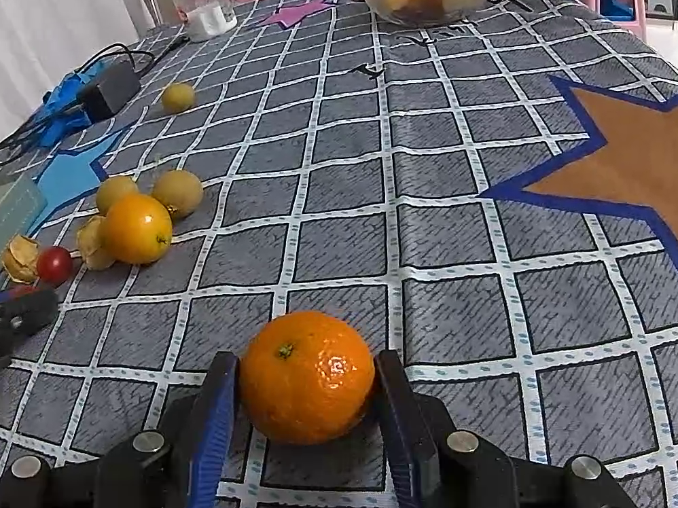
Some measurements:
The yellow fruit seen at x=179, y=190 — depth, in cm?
roughly 20.6 centimeters

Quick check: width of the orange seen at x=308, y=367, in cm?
roughly 3.6 centimeters

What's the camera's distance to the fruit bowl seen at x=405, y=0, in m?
roughly 0.308 meters

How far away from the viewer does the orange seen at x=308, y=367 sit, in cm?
roughly 10.3 centimeters

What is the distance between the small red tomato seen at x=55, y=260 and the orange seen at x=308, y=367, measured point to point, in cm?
roughly 17.9 centimeters

